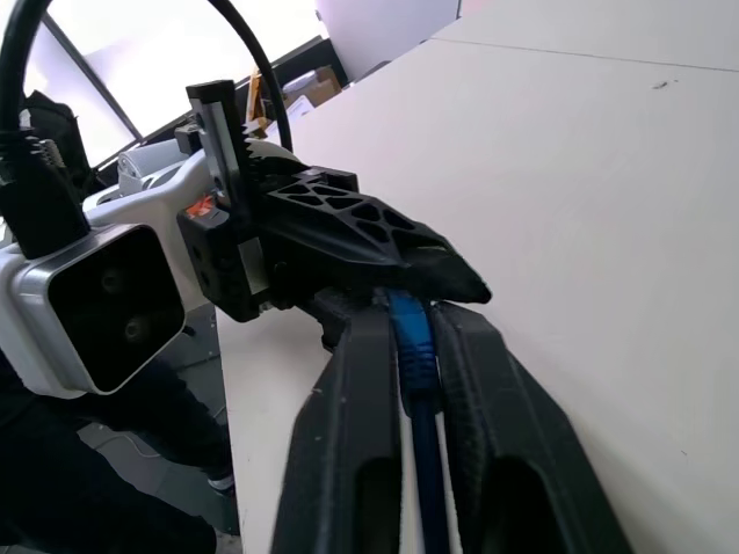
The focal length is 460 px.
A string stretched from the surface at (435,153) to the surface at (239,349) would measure 22.1 cm.
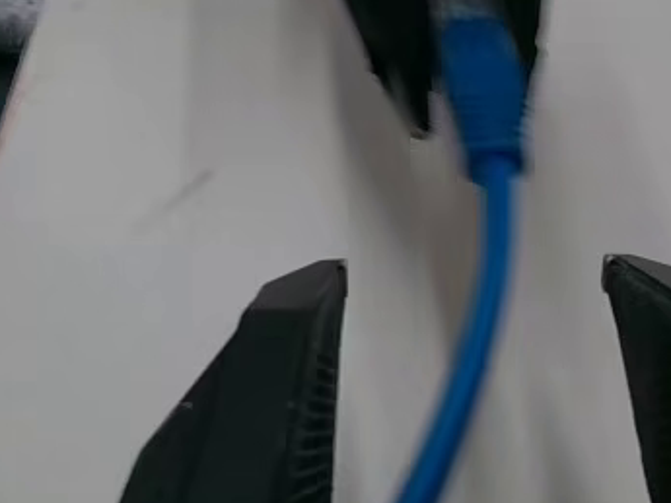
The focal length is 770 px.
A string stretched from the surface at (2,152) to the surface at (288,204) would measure 6.8 cm.
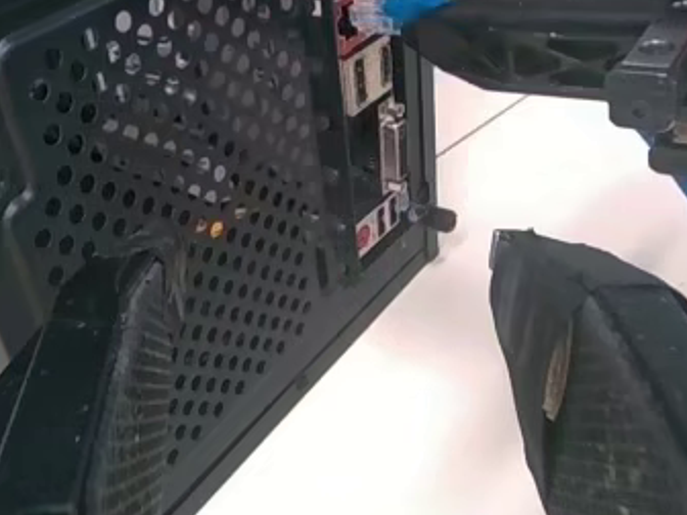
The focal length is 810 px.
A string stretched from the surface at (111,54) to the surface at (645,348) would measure 13.9 cm.
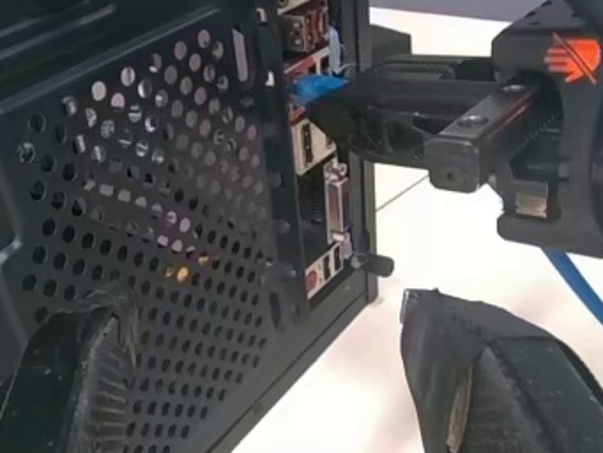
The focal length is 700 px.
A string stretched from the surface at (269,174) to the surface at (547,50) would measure 10.3 cm.
